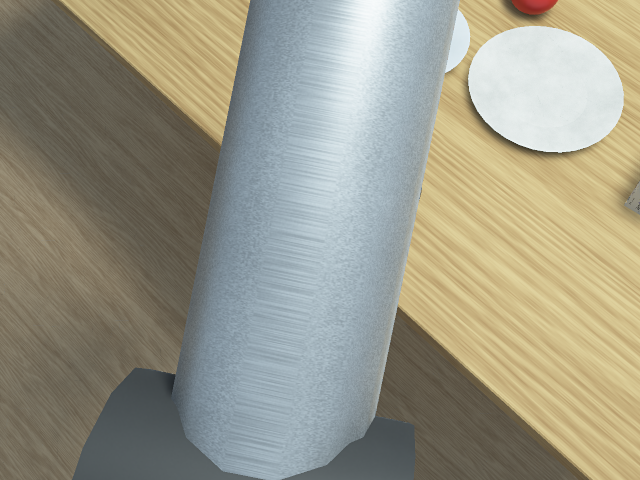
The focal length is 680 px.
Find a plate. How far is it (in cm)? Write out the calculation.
Pixel: (546, 89)
Edges: (471, 64), (620, 113)
Apparent span = √((620 − 471)² + (113 − 64)²) = 157 px
Physical span ≈ 21.1 cm
Distance from the camera = focal length × physical span ÷ apparent span = 680 × 21.1 ÷ 157 = 91.4 cm
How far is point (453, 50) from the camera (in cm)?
96.8
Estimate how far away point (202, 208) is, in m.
1.57
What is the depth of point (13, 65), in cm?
173.4
